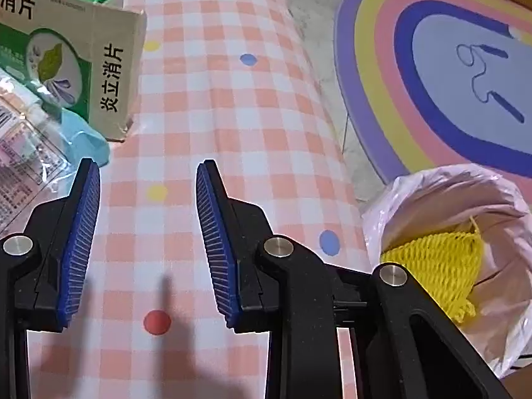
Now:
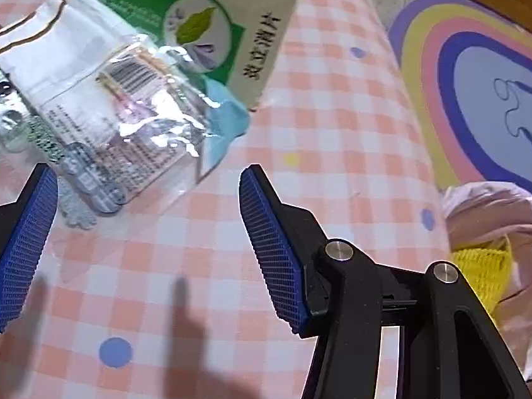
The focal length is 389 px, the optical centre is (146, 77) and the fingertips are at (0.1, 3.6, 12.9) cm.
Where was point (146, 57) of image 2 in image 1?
[5, 98]
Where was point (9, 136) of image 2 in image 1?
out of view
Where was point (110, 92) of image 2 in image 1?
out of view
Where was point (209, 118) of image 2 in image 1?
[65, 155]
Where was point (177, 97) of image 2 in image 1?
[34, 136]
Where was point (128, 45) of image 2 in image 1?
out of view
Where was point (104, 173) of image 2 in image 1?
out of view
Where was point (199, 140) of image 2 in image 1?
[58, 178]
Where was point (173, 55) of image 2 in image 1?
[35, 93]
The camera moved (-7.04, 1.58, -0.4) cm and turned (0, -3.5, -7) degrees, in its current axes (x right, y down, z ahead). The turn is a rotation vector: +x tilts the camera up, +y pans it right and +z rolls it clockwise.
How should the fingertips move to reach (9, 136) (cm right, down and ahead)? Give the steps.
Same point in image 1: out of view, so can't triangulate
Depth by eye ≈ 21.5 cm
Right of the camera ≈ -8.0 cm
Down from the camera ≈ 3.4 cm
Offset = (right, down, depth) - fingertips = (-8.0, 3.4, 21.5) - (0.1, 3.6, 12.9) = (-8.1, -0.2, 8.6) cm
Would the fingertips close on that exact spot? no
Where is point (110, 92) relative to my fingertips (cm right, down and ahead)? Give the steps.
Same point in image 1: out of view, so can't triangulate
Depth by eye ≈ 21.8 cm
Right of the camera = (x - centre x) * depth / focal length = (110 - 146) * 21.8 / 389 = -2.0 cm
Down from the camera = (y - centre y) * depth / focal length = (92 - 77) * 21.8 / 389 = 0.8 cm
Offset = (right, down, depth) - fingertips = (-2.0, 0.8, 21.8) - (0.1, 3.6, 12.9) = (-2.1, -2.8, 8.9) cm
Would the fingertips close on that exact spot? no
